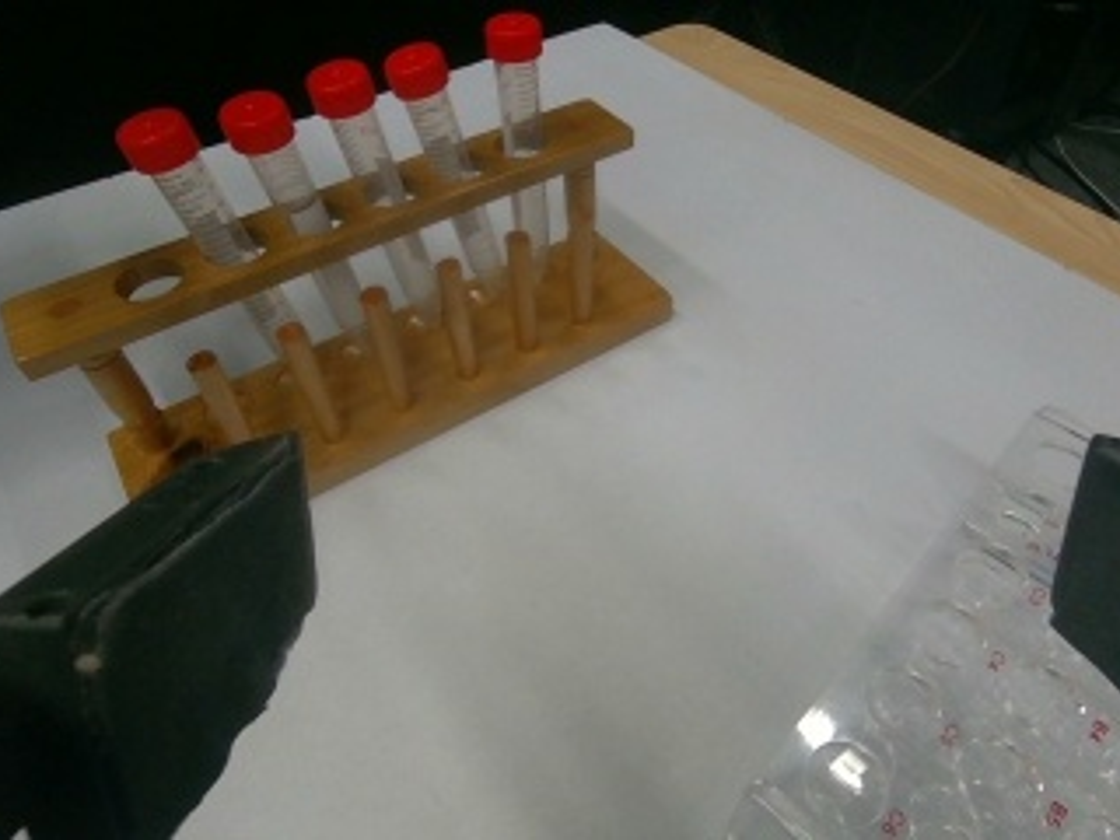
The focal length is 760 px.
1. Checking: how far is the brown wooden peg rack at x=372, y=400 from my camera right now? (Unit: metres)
0.314 metres.
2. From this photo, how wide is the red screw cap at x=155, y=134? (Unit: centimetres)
2.2 centimetres.
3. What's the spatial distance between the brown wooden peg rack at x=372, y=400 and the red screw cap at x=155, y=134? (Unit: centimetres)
12.3 centimetres.
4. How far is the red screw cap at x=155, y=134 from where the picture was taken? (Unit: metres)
0.228 metres.
